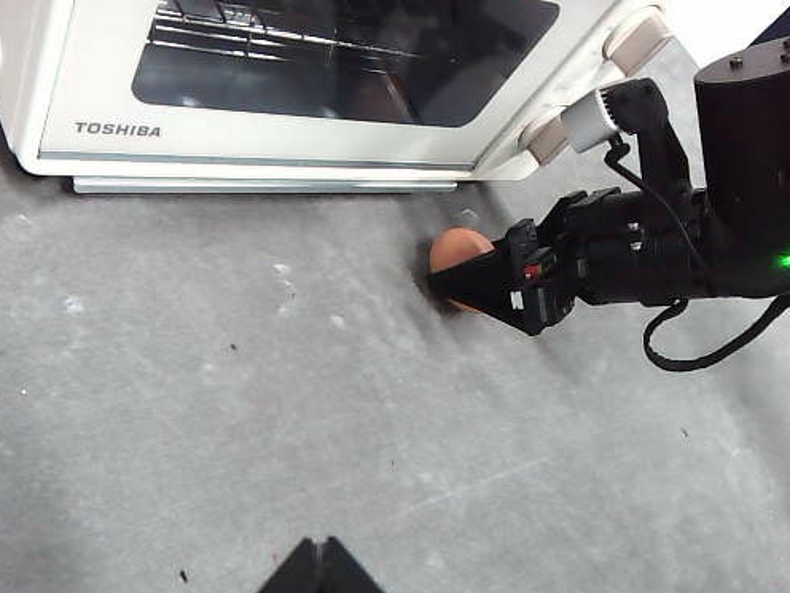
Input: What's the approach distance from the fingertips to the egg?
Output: approx. 35.2 centimeters
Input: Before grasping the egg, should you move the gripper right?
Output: yes
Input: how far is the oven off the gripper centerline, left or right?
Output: left 2.2 centimeters
